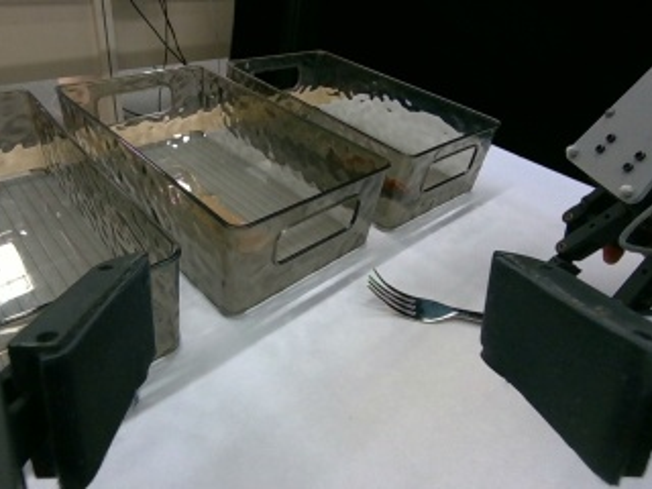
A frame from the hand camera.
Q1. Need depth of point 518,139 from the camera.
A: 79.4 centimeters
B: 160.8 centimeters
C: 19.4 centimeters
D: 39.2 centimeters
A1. A

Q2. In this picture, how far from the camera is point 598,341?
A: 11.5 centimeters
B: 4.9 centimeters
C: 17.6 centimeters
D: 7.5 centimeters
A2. D

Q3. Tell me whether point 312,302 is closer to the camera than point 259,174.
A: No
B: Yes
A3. B

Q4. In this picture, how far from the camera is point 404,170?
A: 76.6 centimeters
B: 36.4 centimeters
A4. B

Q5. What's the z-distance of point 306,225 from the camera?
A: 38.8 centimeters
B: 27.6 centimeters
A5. A

